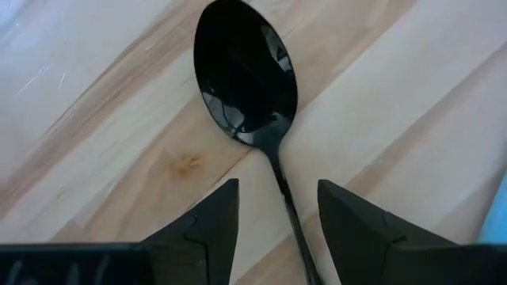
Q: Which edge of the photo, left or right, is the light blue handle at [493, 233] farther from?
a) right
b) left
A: b
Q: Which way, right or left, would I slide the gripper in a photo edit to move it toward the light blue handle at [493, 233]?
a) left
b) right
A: b
